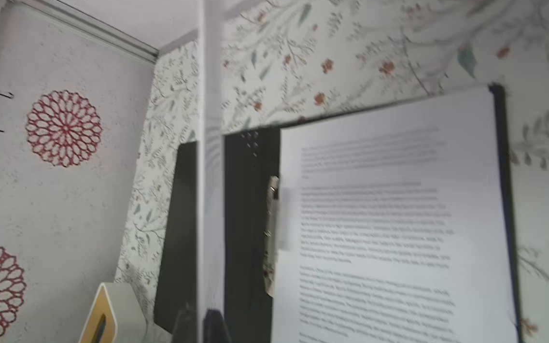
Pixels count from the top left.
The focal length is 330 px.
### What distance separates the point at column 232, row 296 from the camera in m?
0.449 m

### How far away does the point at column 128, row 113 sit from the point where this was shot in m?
0.778 m

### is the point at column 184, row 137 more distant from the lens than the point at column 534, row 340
Yes

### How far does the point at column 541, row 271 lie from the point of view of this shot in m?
0.272 m

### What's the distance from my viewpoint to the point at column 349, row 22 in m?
0.407 m

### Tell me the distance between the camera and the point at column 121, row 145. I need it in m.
0.768 m

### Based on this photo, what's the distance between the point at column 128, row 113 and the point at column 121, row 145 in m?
0.082 m

